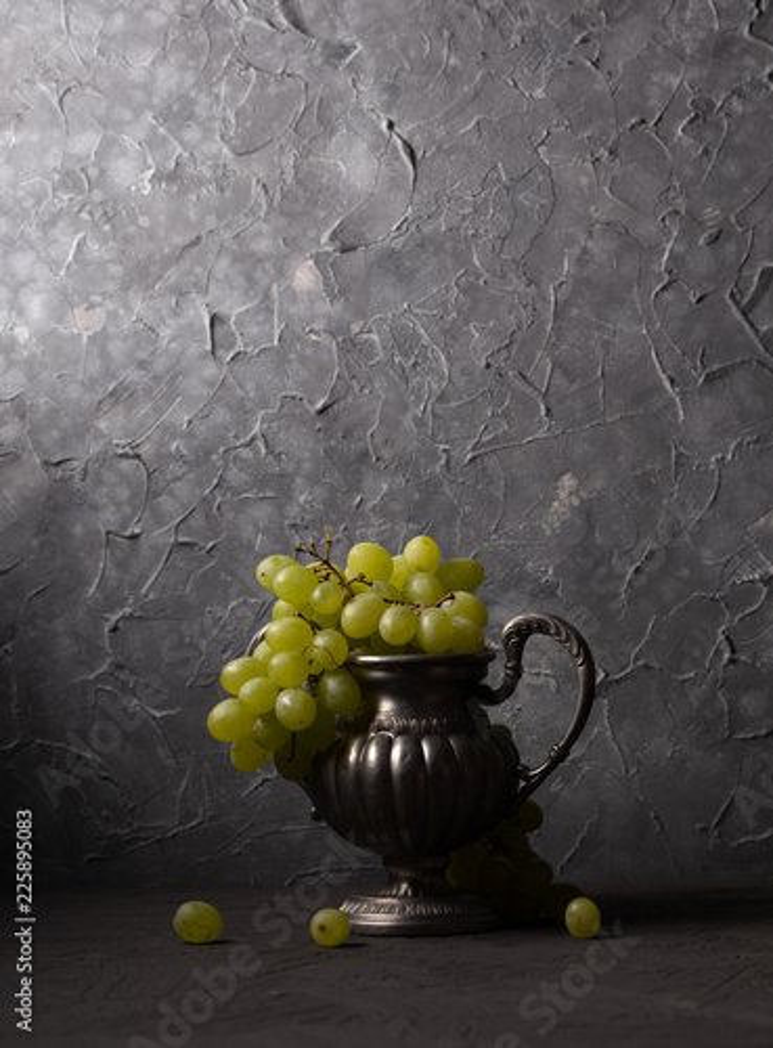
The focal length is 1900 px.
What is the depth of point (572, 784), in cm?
102.4
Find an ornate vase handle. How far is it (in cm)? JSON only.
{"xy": [514, 675], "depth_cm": 88.3}
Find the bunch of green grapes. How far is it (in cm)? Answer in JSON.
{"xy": [332, 634], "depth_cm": 84.8}
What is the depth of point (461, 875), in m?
0.878
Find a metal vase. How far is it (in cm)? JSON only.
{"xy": [434, 776], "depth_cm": 83.4}
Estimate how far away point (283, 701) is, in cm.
84.1
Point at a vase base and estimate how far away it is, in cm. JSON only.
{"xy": [420, 914], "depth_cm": 84.9}
